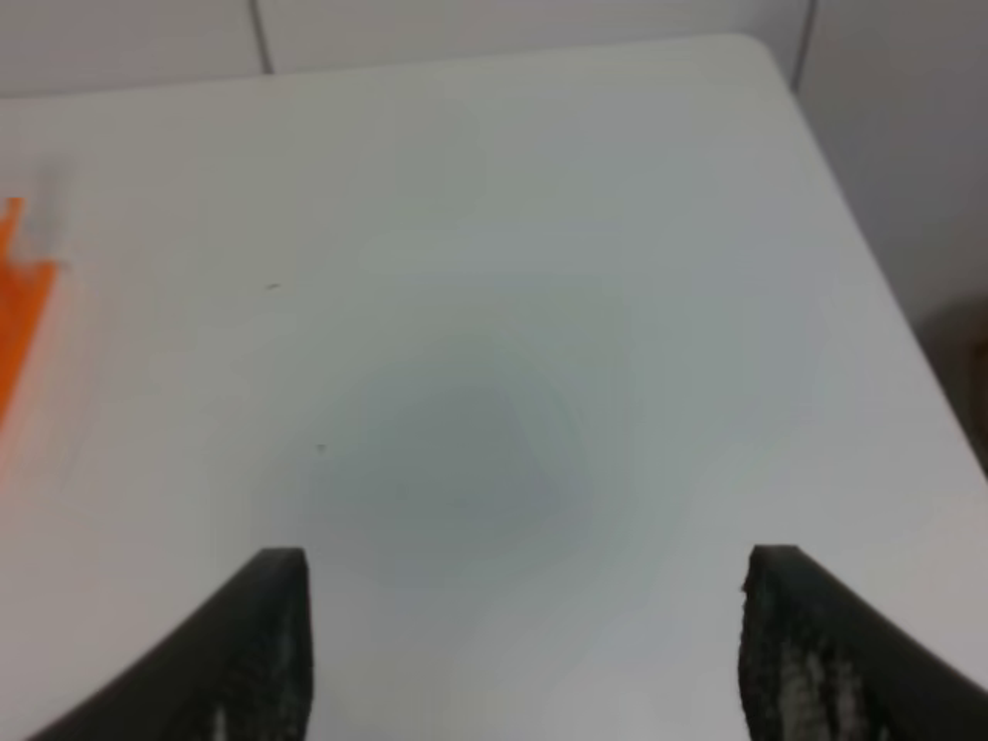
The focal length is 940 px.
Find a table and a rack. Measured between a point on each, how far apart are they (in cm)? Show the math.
Table: pixel (510, 230), depth ~ 56.4 cm
Rack: pixel (19, 332), depth ~ 51.3 cm
Difference in the image plane ~ 27.4 cm
Depth difference = 56.4 - 51.3 = 5.1 cm
Total distance = sqrt(difference in the image plane**2 + depth difference**2) = sqrt(27.4**2 + 5.1**2) = 27.9 cm
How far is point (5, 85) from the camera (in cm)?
68.2
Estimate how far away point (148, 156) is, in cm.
63.0
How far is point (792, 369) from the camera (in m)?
0.48
